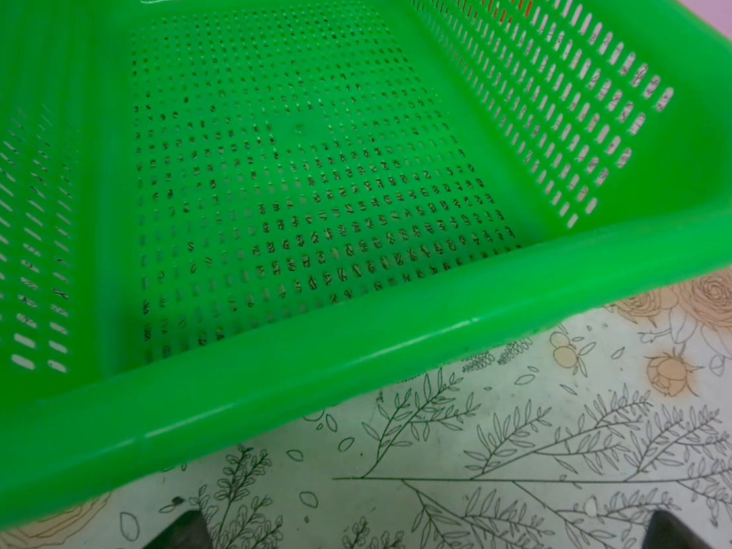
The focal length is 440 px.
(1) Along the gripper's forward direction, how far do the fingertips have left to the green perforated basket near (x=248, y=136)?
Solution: Approximately 19.3 centimeters.
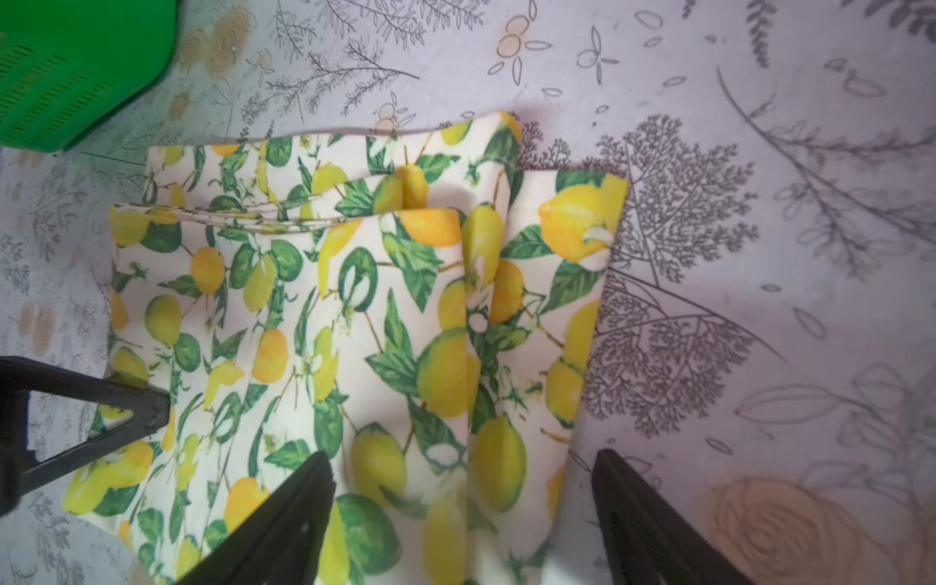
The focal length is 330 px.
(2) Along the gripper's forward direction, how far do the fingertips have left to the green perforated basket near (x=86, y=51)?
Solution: Approximately 18.0 centimeters.
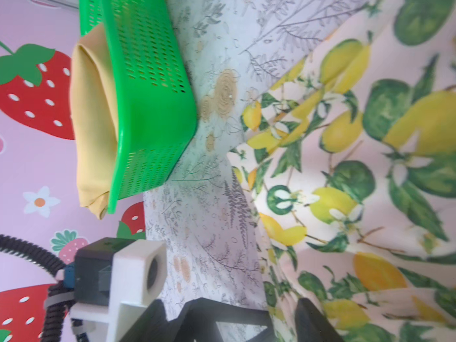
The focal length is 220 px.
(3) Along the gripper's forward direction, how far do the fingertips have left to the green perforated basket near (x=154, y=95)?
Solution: Approximately 18.7 centimeters.
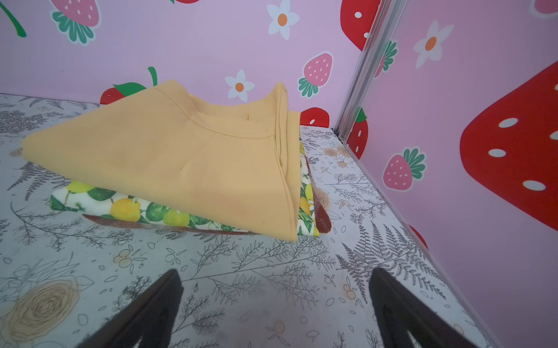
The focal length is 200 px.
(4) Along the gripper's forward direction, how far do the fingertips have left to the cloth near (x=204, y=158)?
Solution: Approximately 12.8 centimeters.
